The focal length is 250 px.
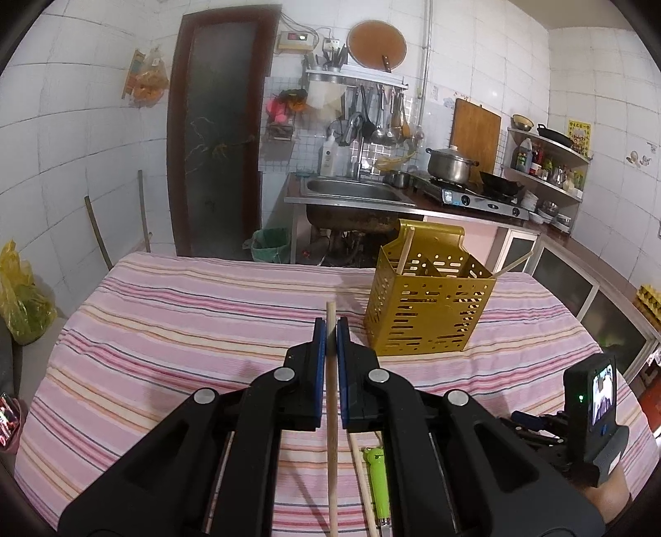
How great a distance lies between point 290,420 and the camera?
6.1 centimetres

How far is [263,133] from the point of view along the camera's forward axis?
4.351ft

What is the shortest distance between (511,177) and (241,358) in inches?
84.61

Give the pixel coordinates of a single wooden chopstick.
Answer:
[331,413]

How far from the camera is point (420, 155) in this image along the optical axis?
4.771 feet

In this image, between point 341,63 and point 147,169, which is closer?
point 341,63

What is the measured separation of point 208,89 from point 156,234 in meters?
1.062

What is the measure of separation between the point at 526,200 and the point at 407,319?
1987 millimetres

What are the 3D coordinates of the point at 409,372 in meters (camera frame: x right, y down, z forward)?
(0.102, 0.140, 0.297)

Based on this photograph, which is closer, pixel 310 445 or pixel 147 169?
pixel 310 445

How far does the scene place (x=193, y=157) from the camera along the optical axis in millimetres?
1354

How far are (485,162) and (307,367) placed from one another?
197.7 cm

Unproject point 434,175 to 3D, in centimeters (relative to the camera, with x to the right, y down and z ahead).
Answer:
(55.9, -47.2, 122.6)

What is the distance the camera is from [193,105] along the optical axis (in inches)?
46.47

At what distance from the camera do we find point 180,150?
130.8 cm

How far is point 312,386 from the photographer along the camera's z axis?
2.75 inches

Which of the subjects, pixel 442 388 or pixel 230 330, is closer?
pixel 442 388

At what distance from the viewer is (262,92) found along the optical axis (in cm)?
120.7

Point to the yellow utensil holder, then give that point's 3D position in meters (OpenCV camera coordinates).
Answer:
(430, 318), at (0.127, 0.070, 0.302)
